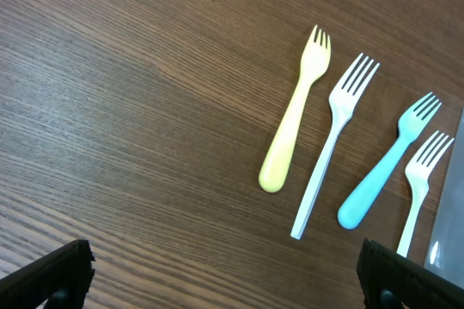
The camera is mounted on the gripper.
Using column numbers that increase to the right, is the column of the yellow plastic fork at (316, 55) the smaller number compared with the slim white fork at (425, 159)? Yes
Suppose two copies of the yellow plastic fork at (316, 55) slid sideways at the same speed in opposite directions. Which way, left or right, is the one that exits the photo first going? Right
Scanning this image right to left, as in Arabic, would you reach the slim white fork at (425, 159) after or before the centre? Before
